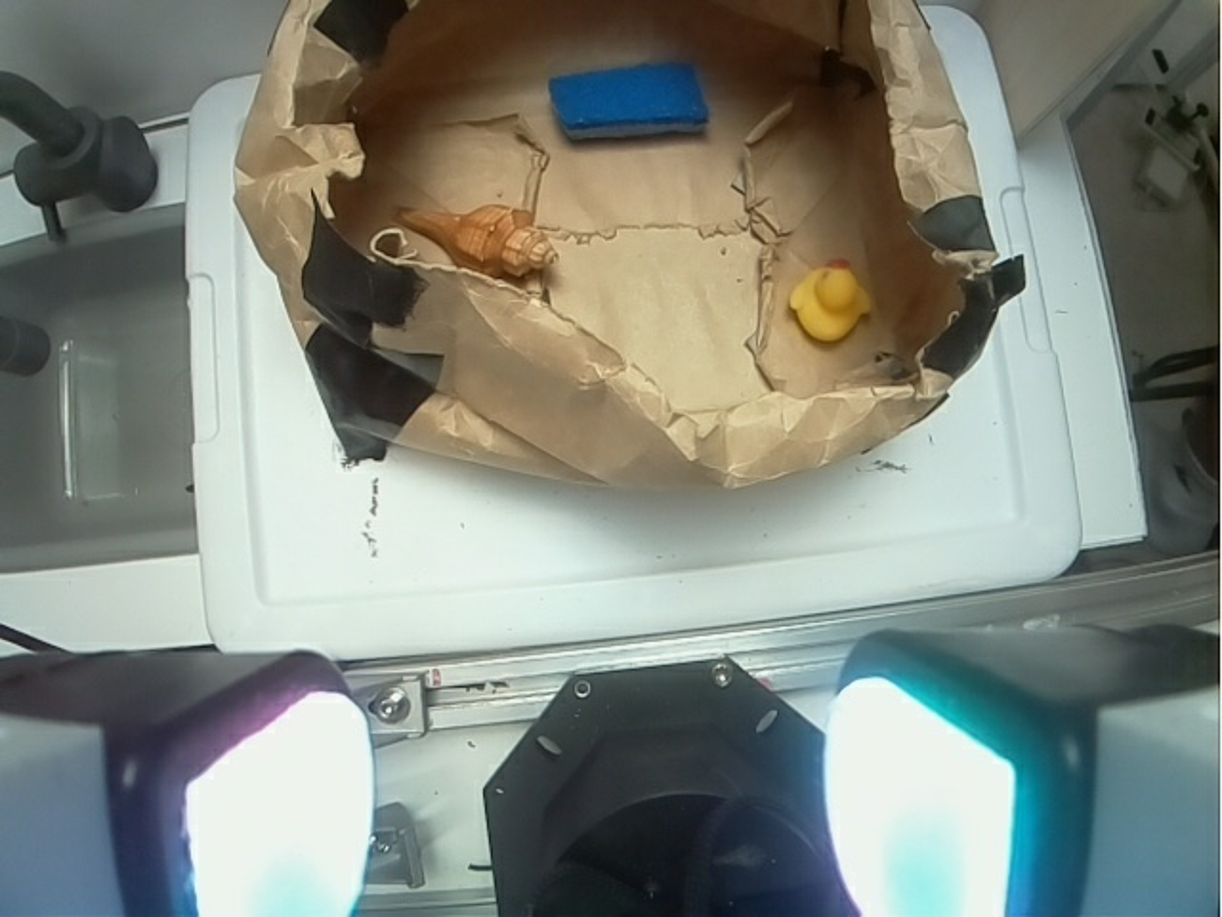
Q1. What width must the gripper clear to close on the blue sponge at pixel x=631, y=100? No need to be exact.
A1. 3 centimeters

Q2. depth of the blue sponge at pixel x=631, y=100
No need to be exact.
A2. 28 centimeters

